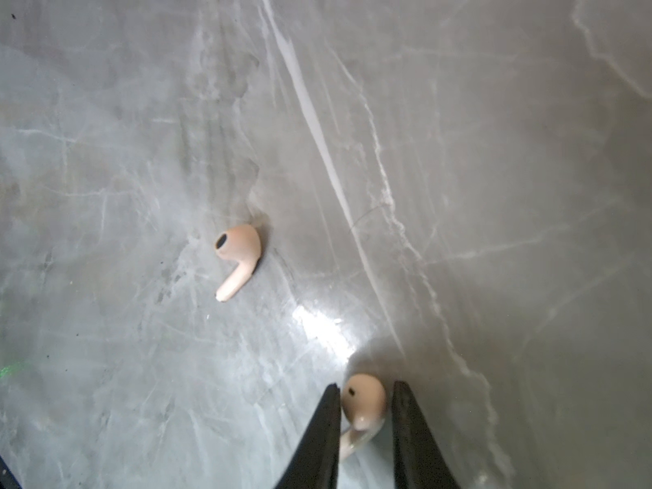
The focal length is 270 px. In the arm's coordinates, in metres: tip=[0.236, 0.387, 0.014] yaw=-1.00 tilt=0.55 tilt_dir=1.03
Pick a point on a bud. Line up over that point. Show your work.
Bud: pixel (364, 404)
Spot straight below the gripper: (363, 400)
Error right in the image: about 0.001 m
Error up in the image: about 0.001 m
Image right, in the arm's axes = (cos(yaw), sin(yaw)) = (cos(-1.00), sin(-1.00)) = (0.540, -0.841)
Image up, in the arm's axes = (-sin(yaw), cos(yaw)) = (0.841, 0.540)
Move = error right * image right + error up * image up = 0.001 * (0.540, -0.841) + 0.001 * (0.841, 0.540) = (0.001, 0.000) m
Goal = tip + move = (0.236, 0.387) + (0.001, 0.000) = (0.237, 0.387) m
Length of the move = sqrt(0.001^2 + 0.000^2) = 0.001 m
Lined up before the move (within 0.02 m)? 0.001 < 0.02, so yes
